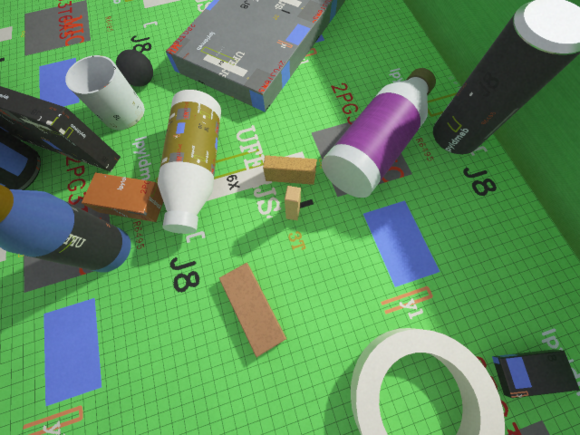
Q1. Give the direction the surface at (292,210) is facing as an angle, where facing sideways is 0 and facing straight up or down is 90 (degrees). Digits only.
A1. 0

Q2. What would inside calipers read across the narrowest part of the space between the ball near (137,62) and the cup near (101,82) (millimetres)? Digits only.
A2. 6

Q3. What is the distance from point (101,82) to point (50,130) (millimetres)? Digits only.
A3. 105

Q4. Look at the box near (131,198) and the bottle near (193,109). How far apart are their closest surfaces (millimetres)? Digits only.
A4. 5

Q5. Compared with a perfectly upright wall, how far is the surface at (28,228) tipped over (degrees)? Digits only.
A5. 22

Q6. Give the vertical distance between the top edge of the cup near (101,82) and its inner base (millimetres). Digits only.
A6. 50

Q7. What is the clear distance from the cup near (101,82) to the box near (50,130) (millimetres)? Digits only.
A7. 30

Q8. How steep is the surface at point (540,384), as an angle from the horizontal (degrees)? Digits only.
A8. 0

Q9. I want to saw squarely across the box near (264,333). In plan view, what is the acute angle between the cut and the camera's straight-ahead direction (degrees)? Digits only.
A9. 60

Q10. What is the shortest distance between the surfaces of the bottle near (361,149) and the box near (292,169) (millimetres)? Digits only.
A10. 5

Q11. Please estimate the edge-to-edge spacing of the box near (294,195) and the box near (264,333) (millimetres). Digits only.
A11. 60

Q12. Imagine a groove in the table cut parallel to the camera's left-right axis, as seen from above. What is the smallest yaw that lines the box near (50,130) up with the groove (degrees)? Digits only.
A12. 20

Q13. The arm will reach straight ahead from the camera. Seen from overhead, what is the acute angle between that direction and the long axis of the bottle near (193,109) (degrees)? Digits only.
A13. 3

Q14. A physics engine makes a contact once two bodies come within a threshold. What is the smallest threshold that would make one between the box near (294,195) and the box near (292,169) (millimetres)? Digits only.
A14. 28

